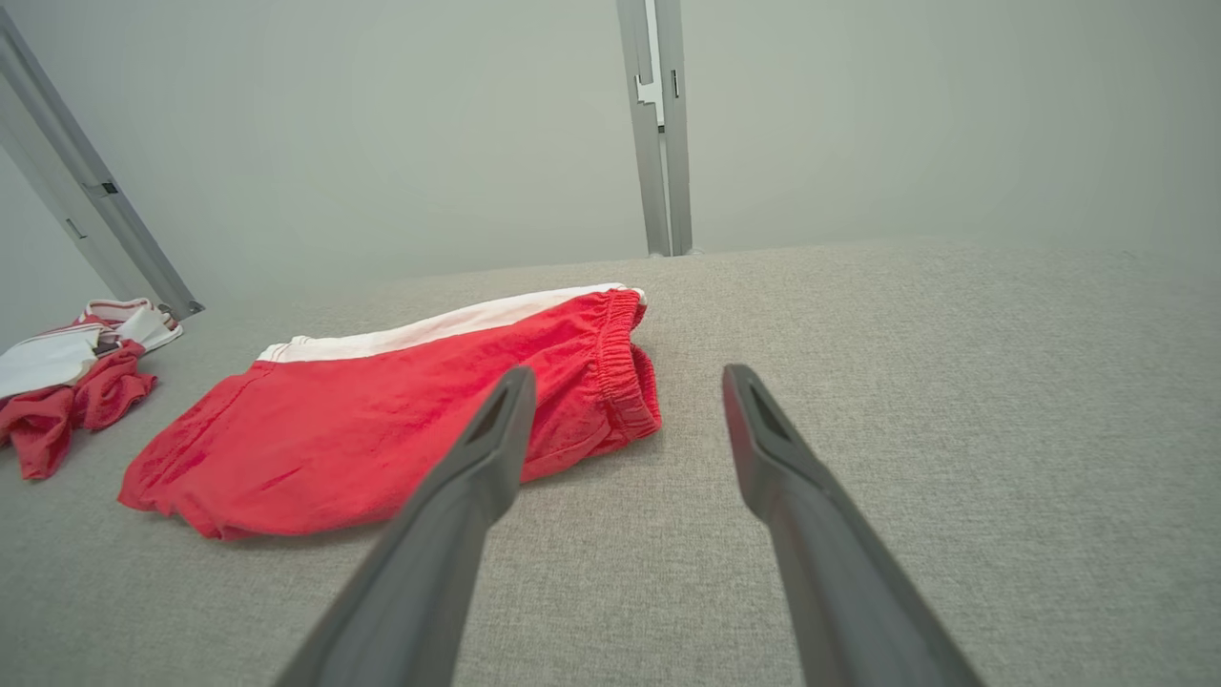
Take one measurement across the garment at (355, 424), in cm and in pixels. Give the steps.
Physical size ≈ 31.7 cm
Edges: (129, 467), (651, 370)
Size in pixels = √((651 - 129)² + (467 - 370)²) = 531 px
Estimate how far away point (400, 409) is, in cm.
26.0
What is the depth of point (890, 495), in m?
0.215
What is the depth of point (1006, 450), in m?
0.225
